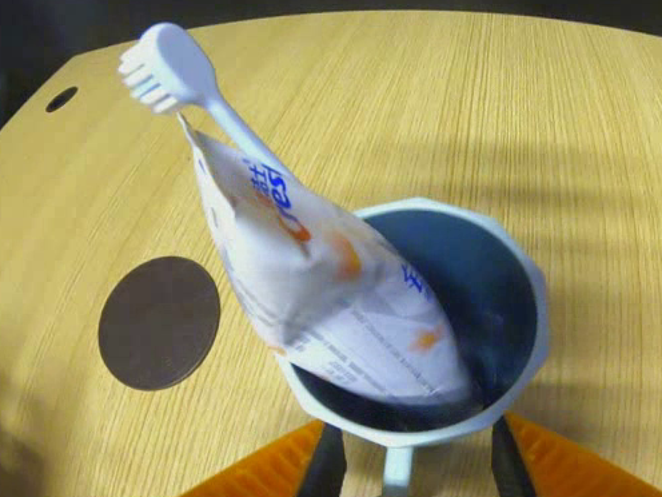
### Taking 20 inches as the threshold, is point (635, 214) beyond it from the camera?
No

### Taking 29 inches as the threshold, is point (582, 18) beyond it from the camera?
No

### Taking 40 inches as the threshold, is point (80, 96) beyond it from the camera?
No

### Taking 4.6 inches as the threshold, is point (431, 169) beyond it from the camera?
Yes

